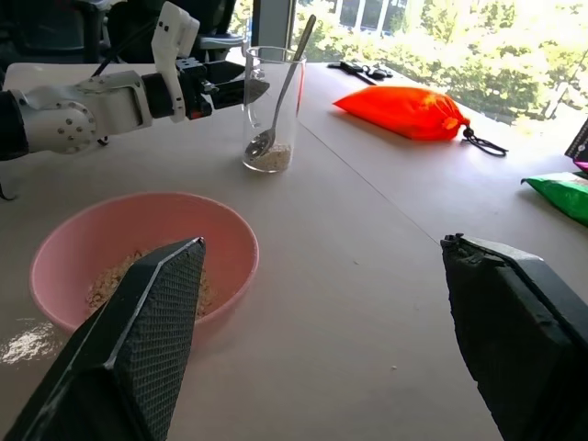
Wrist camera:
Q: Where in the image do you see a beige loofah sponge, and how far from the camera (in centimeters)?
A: Can't see any beige loofah sponge.
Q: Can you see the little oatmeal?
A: Yes.
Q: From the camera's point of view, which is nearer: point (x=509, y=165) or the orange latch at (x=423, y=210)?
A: Not in this picture.
